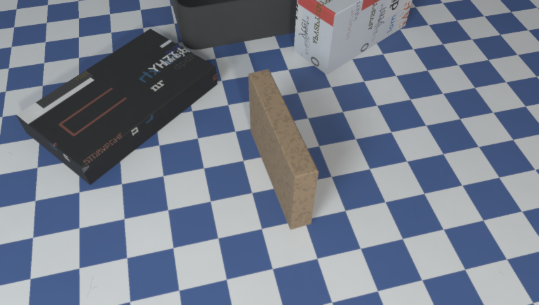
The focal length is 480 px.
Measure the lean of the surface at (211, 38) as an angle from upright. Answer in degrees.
~0 deg

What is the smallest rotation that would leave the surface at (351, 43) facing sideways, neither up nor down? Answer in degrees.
~0 deg

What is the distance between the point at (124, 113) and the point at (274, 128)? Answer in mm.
~136 millimeters

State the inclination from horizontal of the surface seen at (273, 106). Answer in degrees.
~0 deg

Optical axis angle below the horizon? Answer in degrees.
~52 deg

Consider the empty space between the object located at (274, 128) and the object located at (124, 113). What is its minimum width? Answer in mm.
~59 millimeters

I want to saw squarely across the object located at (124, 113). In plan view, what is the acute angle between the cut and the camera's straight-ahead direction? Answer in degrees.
~51 deg

